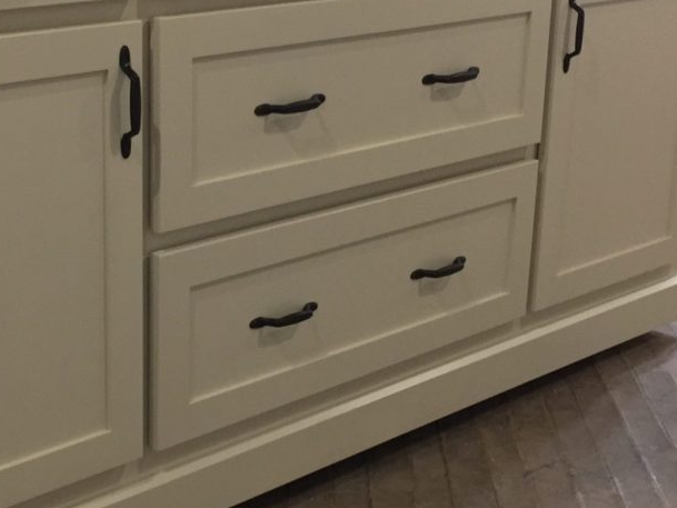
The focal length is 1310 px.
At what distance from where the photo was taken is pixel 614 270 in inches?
86.2

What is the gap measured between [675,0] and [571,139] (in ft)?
1.08

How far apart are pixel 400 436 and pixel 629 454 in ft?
1.07

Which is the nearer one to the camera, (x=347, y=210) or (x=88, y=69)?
(x=88, y=69)

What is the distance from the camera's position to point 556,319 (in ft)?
6.96

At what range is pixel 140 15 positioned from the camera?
4.51 feet

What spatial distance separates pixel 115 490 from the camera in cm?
150

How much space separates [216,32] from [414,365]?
2.12 feet

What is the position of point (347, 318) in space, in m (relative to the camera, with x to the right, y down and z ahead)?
(0.01, 0.08, 1.73)

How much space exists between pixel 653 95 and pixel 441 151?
540 mm

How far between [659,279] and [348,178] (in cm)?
88

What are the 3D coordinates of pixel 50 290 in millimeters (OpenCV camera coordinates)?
(-300, 38, 1348)

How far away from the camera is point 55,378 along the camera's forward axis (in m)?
1.38

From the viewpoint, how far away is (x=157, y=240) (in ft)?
4.81

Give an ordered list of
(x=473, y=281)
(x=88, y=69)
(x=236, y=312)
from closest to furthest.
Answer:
(x=88, y=69), (x=236, y=312), (x=473, y=281)

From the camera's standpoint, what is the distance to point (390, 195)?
1741 millimetres

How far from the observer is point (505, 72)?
1.87 meters

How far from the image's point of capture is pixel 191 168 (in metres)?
1.45

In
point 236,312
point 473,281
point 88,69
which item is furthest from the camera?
point 473,281

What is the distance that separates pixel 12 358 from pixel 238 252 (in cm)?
32

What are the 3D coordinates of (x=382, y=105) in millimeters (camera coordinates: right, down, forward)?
(55, -190, 1689)

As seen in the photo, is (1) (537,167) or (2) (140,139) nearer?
(2) (140,139)

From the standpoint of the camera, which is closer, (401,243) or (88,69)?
(88,69)
